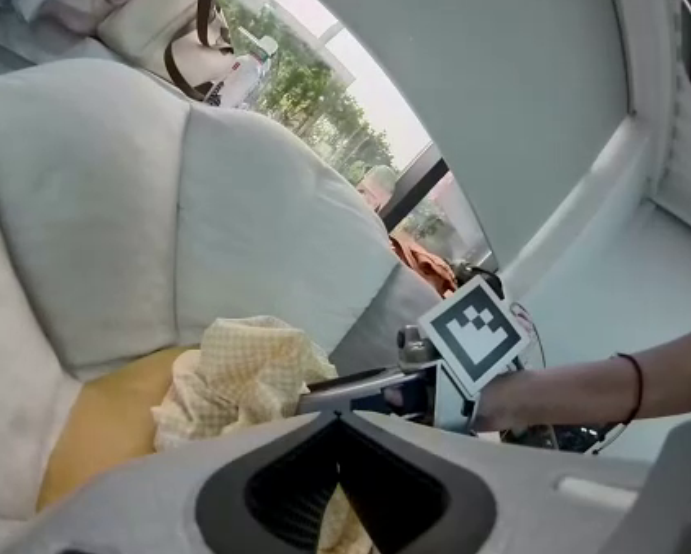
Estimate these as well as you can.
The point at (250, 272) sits 330 mm from the camera.
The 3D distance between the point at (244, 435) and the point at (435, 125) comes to 970 mm.
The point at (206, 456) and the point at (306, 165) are 446 mm apart.
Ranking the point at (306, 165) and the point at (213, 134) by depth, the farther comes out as the point at (306, 165).
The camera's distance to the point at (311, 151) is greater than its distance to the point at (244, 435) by 372 mm.
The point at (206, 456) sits 60 mm from the camera.
